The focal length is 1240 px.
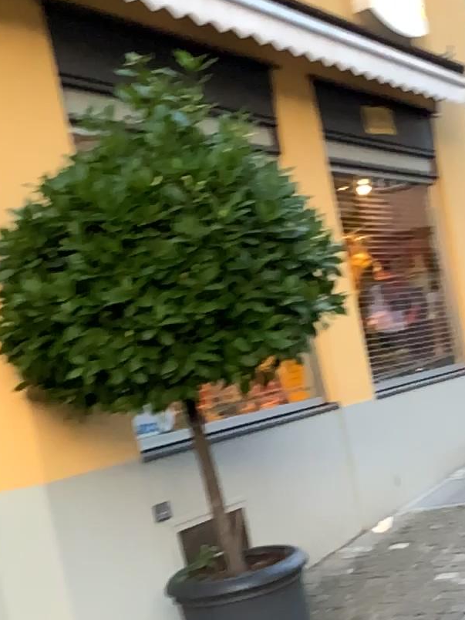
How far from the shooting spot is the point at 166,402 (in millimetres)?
4446

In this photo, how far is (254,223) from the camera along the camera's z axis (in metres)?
4.37

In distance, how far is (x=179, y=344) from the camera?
4.22 metres

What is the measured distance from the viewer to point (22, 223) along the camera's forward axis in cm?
452

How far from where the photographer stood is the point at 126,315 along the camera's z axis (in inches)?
164
